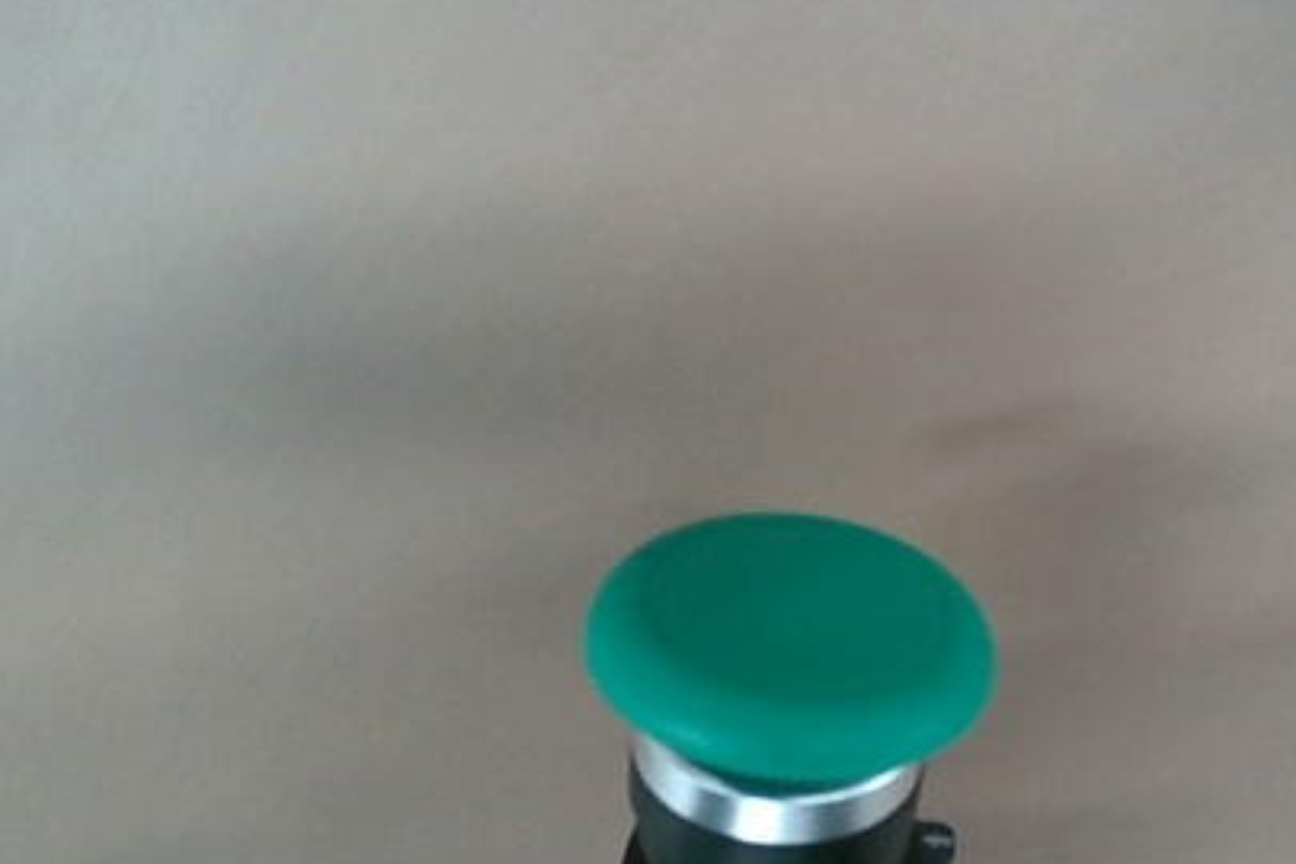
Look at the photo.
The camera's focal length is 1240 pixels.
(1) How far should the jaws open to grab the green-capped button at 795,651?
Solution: Looks like 3.9cm.
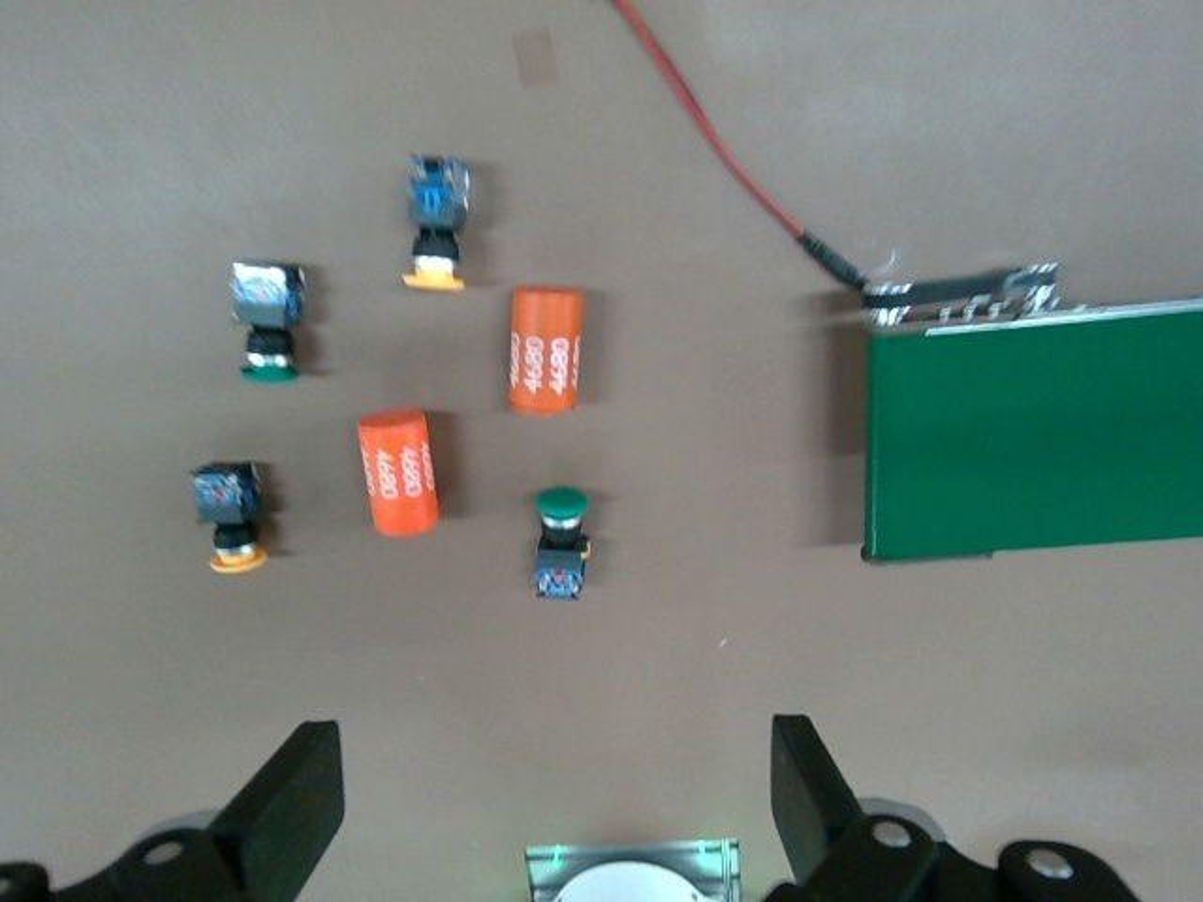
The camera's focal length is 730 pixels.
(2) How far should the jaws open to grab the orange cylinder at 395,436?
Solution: Looks like 4.7cm.
